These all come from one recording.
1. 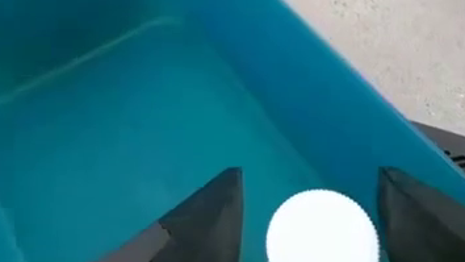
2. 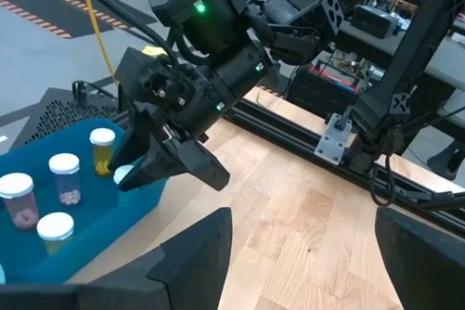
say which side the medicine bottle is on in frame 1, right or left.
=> Right.
